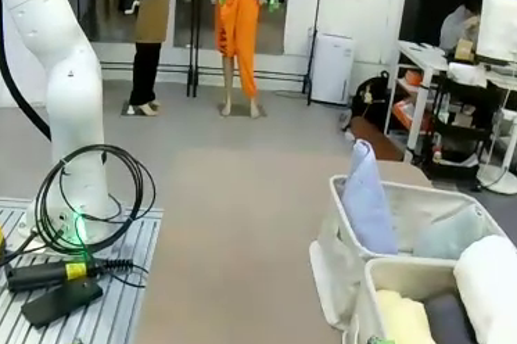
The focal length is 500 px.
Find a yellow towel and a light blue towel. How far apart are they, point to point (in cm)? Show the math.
Yellow towel: pixel (405, 318), depth ~ 57.8 cm
Light blue towel: pixel (365, 203), depth ~ 73.1 cm
Offset across the image ~ 14.1 cm
Depth offset = 73.1 - 57.8 = 15.3 cm
Straight-line distance = sqrt(offset across the image**2 + depth offset**2) = sqrt(14.1**2 + 15.3**2) = 20.8 cm
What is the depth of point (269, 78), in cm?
437.6
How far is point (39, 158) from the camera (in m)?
2.899
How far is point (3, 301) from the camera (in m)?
0.886
